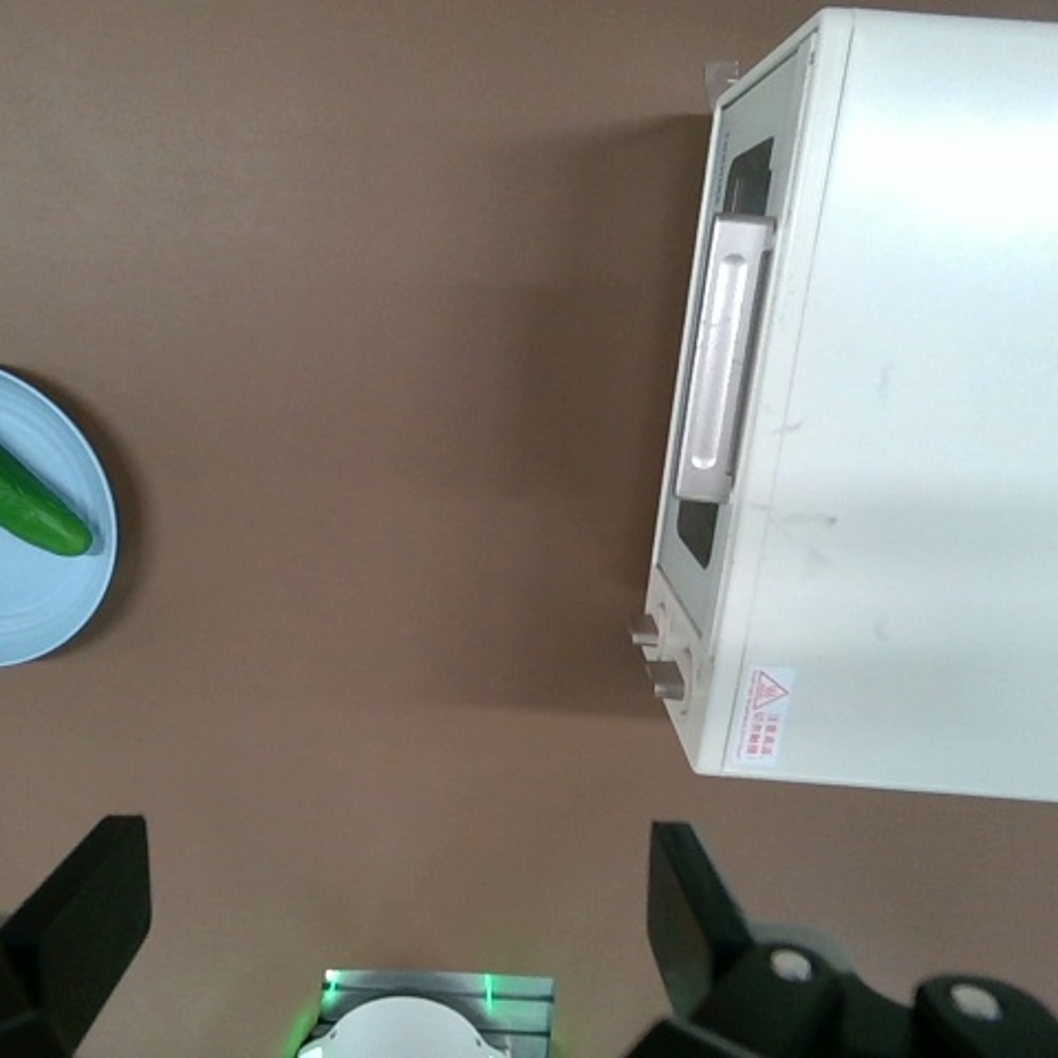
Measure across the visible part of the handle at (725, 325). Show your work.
True size ≈ 13.1 cm
Opposite edges: (697, 499), (744, 216)
Size in the image = √((744 − 697)² + (499 − 216)²) = 287 px
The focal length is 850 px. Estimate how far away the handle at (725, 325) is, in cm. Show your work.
Depth = focal length × true size / size in the image = 850 × 13.1 / 287 = 38.8 cm
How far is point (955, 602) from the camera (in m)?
0.41
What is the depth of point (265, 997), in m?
0.73
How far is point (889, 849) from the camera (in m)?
0.69
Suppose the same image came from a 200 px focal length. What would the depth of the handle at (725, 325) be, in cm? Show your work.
Depth = focal length × true size / size in the image = 200 × 13.1 / 287 = 9.1 cm
